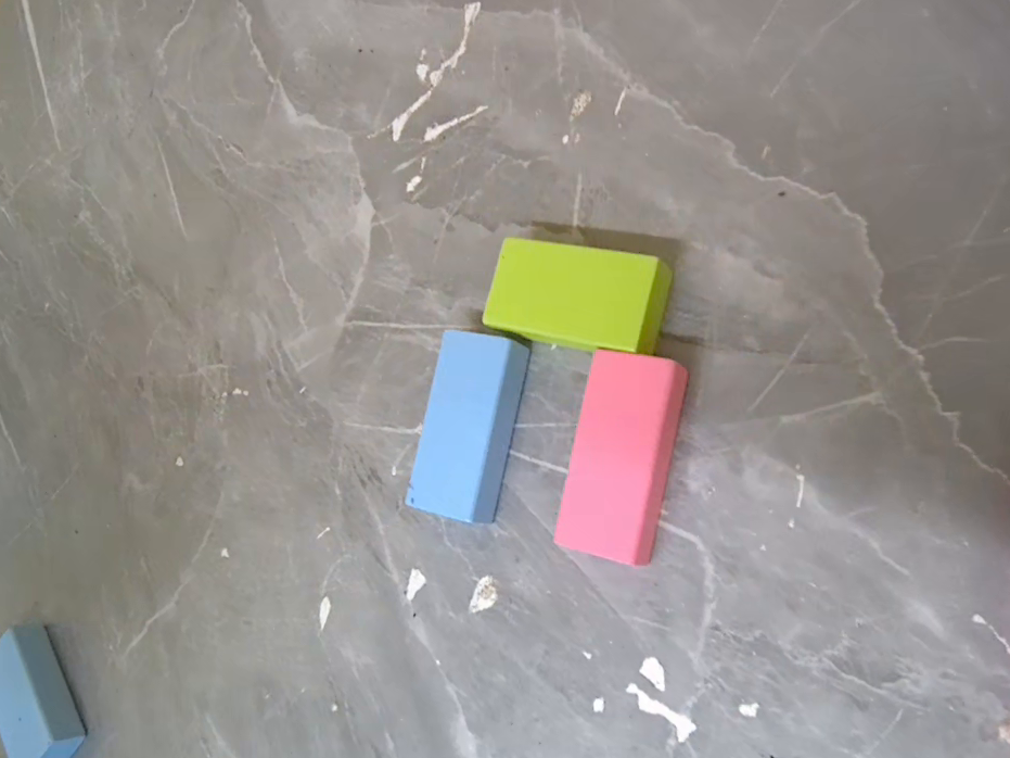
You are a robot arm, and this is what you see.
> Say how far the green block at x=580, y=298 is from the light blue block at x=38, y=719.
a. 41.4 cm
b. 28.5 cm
b
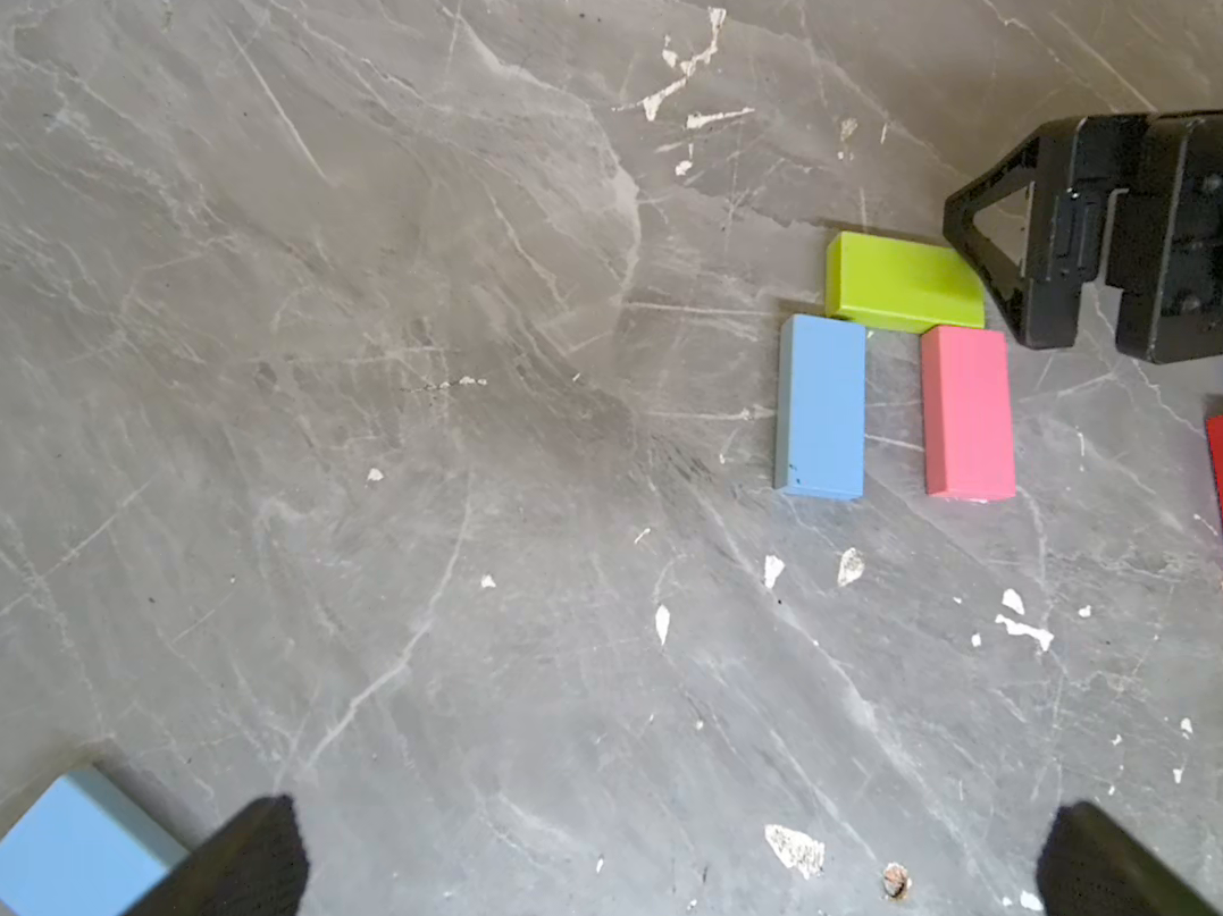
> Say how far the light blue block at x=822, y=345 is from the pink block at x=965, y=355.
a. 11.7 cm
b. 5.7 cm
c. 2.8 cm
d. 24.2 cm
b
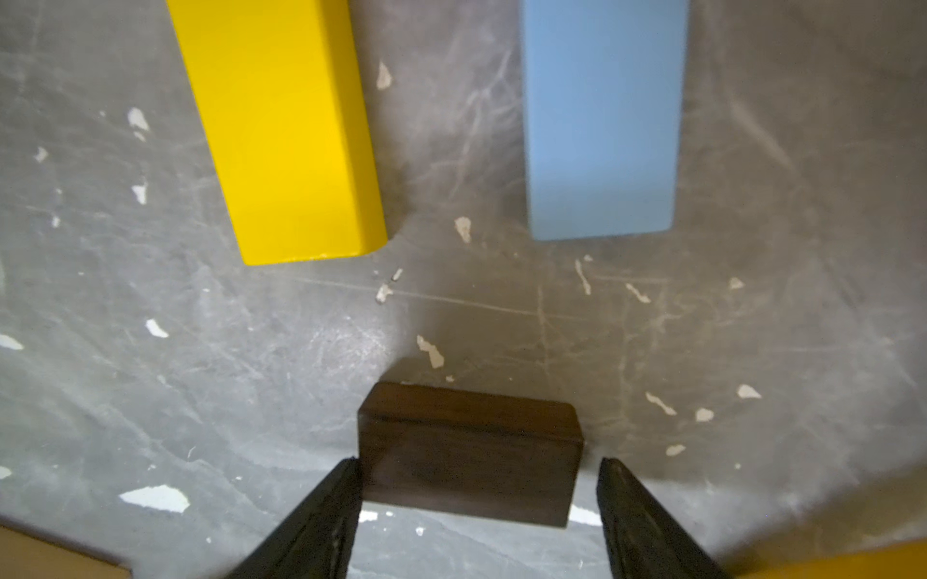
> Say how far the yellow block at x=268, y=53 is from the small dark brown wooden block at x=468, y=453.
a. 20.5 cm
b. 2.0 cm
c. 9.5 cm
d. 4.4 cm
c
